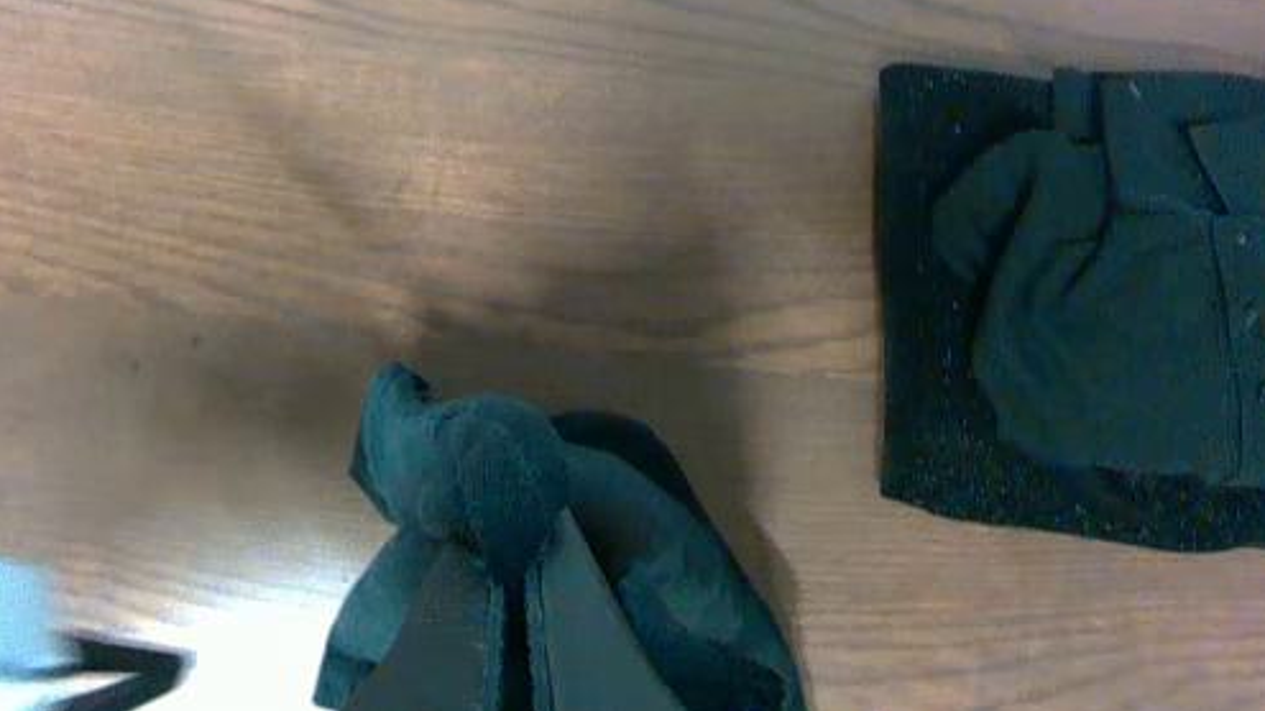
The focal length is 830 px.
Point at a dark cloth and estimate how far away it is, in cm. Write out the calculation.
Position in the image: (1112, 203)
Endpoints: (1109, 75), (1109, 538)
Apparent size = 538 - 75 = 463 px
True size ≈ 24.8 cm
Depth = focal length * true size / apparent size = 830 * 24.8 / 463 = 44.5 cm
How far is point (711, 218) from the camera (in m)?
0.52
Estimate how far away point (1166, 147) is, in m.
0.43
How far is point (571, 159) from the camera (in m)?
0.53
